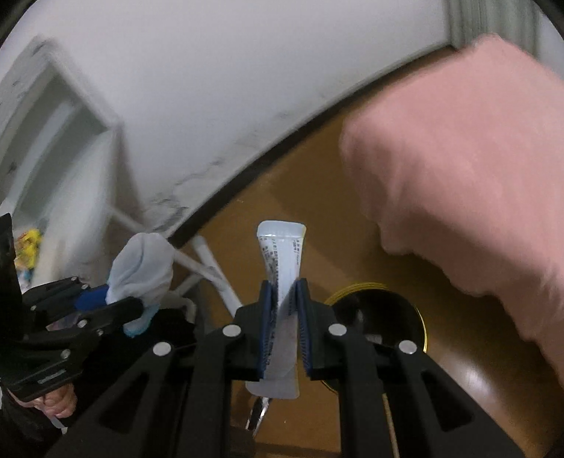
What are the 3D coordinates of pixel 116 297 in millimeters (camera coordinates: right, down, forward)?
(-128, 52, 134)

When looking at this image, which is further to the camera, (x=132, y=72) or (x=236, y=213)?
(x=236, y=213)

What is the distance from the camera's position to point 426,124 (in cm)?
36.4

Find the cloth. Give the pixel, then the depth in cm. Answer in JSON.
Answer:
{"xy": [143, 264], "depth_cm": 14.5}

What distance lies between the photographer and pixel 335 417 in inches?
19.26

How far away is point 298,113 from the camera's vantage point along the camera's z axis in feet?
3.222

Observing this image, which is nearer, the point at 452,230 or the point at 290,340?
the point at 290,340

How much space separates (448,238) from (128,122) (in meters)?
0.921

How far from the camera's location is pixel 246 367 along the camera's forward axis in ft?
0.201

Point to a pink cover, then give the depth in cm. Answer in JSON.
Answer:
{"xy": [467, 176], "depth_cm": 28.4}

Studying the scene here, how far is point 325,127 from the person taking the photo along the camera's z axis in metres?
1.101

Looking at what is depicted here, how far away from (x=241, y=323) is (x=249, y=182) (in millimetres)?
1012

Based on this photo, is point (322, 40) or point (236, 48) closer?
point (236, 48)

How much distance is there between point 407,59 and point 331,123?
3.169 feet

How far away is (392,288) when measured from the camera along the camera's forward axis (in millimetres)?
631

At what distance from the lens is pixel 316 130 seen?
1.109 meters

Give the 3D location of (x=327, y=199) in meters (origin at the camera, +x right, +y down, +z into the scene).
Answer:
(0.179, -0.117, 0.873)

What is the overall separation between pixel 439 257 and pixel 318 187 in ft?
1.991

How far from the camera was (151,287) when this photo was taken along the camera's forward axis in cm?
14.3

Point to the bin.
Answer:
[386,312]

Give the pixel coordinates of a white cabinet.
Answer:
(62, 139)
